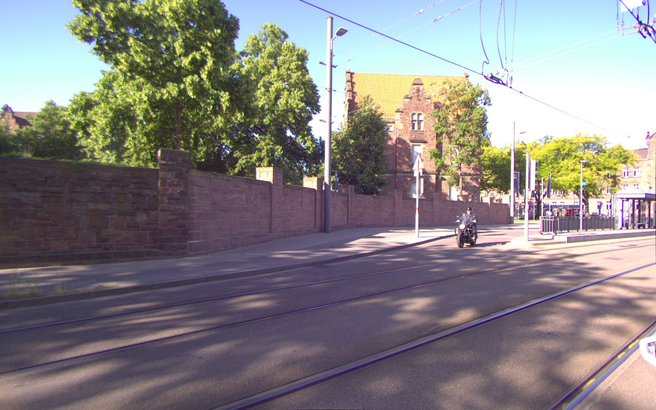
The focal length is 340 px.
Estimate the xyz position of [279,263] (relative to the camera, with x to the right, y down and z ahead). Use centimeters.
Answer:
(-127, 133, 835)

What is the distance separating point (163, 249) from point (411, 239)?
9882 mm

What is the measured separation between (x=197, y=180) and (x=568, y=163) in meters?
52.7

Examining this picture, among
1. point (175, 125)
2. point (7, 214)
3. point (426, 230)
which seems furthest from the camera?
point (426, 230)

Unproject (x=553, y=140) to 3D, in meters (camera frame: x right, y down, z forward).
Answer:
(33.42, -9.66, 50.35)

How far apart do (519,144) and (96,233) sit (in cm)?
6588

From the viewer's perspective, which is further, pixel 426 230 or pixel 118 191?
pixel 426 230

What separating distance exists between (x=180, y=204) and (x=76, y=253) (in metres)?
2.49

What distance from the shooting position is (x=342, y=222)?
67.2 feet

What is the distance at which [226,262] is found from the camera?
317 inches

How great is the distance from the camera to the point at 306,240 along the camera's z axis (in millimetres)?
12653

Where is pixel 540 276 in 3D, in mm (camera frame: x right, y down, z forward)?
(4640, 1474, 7426)

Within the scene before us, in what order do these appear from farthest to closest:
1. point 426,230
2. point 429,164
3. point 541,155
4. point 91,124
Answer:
point 541,155
point 429,164
point 426,230
point 91,124

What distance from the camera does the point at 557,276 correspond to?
303 inches

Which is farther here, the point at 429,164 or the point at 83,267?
the point at 429,164

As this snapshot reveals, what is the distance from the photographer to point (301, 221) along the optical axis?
15.4m

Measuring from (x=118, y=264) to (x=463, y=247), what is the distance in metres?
11.2

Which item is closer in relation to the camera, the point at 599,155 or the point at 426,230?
the point at 426,230

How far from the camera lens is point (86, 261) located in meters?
7.86

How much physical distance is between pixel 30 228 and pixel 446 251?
11.5 metres

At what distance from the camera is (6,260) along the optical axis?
715cm

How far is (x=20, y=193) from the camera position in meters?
7.31

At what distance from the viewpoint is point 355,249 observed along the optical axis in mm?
11011
